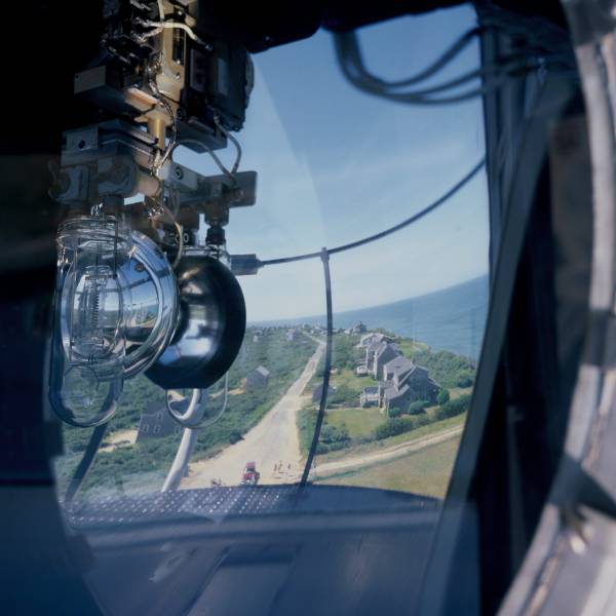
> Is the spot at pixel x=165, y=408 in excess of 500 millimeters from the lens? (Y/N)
Y
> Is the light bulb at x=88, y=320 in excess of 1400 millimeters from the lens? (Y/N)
N
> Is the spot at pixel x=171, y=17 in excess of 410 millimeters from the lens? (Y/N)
Y
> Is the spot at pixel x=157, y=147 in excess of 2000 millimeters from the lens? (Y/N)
N
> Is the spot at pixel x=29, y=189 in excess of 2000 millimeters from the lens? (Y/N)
N
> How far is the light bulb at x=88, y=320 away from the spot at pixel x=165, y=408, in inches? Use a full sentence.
From the light bulb at x=88, y=320 to the spot at pixel x=165, y=408 it is 8.5 inches.
